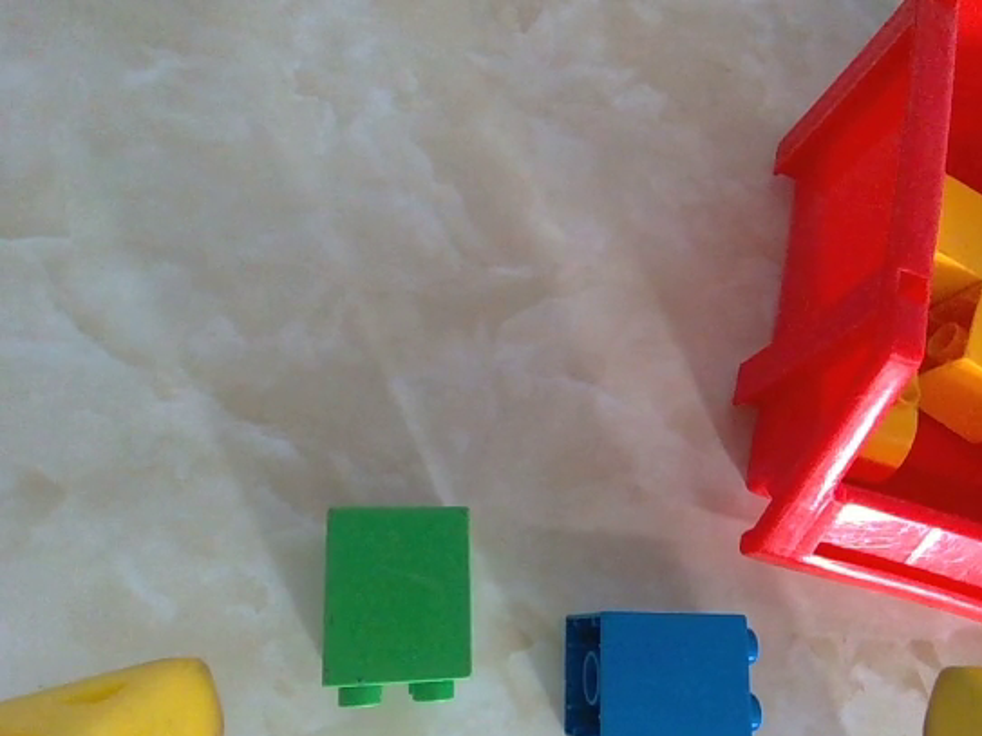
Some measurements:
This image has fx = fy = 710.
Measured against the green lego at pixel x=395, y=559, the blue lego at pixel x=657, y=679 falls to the right in the image.
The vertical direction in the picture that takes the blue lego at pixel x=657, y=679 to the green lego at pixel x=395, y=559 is up.
